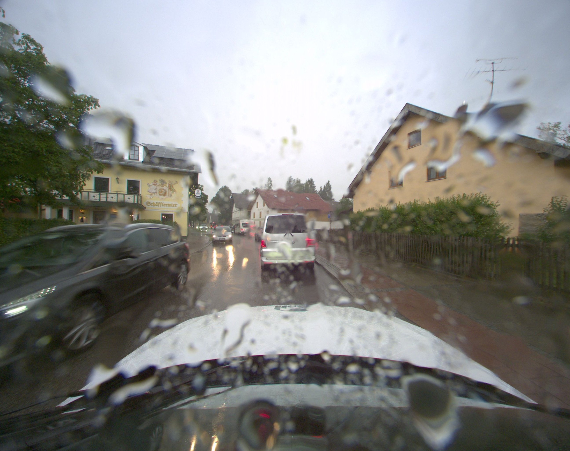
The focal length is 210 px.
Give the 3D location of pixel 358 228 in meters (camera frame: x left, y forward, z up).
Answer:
(-3.82, 11.65, -0.23)

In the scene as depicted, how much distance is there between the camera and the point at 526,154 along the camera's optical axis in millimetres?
8466

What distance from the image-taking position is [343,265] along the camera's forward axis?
6.98m

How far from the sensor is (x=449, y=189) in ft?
36.3

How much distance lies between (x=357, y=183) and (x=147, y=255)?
15.8 m

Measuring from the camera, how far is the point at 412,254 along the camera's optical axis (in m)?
7.41

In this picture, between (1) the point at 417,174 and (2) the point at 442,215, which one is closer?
(2) the point at 442,215

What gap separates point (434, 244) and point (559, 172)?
6581mm

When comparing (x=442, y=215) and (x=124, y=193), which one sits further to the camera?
(x=124, y=193)

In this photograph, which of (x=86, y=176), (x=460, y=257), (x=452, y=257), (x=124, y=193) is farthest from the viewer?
(x=124, y=193)

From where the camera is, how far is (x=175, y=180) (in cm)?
2097

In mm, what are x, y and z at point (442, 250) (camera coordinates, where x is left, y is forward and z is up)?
(-4612, 6395, -779)

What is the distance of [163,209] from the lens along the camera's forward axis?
20.6 metres

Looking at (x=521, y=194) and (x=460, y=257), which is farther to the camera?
(x=521, y=194)

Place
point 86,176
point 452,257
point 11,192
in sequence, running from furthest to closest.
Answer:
point 86,176 → point 11,192 → point 452,257

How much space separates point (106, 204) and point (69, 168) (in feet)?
38.1

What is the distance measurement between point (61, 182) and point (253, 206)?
141 feet

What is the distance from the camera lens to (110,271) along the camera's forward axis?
321 centimetres

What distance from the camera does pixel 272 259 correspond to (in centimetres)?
664

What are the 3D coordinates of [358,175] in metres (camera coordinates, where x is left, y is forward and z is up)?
(-5.34, 16.38, 3.68)

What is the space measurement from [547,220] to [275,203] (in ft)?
125

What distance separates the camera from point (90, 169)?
9.39 m

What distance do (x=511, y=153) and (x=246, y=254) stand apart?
11.5m
